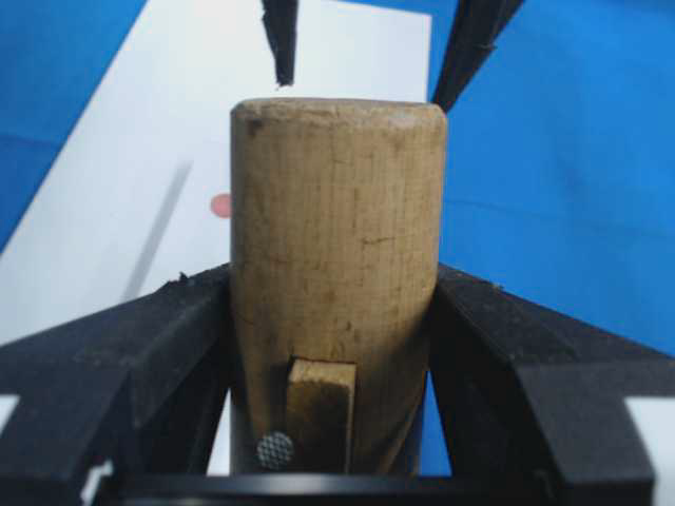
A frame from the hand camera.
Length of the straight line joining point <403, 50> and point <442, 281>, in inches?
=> 17.1 in
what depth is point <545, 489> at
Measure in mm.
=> 74 mm
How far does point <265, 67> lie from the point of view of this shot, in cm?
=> 50.5 cm
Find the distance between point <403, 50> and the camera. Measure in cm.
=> 53.7 cm
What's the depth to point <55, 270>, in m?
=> 0.369 m
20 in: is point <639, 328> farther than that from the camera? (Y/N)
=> N
